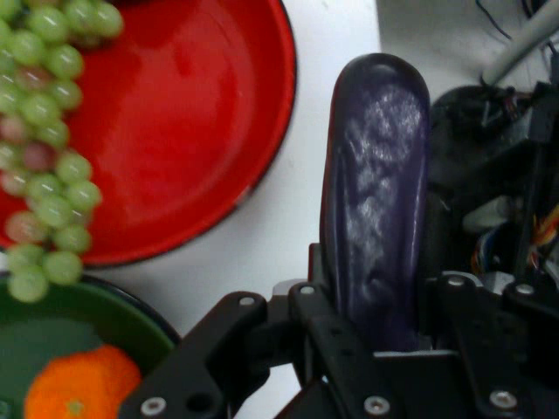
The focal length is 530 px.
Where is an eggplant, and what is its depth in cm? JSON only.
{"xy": [376, 192], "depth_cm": 16.9}
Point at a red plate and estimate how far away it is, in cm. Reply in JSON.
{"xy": [193, 113], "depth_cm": 34.6}
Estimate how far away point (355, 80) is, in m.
0.175
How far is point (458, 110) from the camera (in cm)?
80.9
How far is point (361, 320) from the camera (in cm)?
16.6
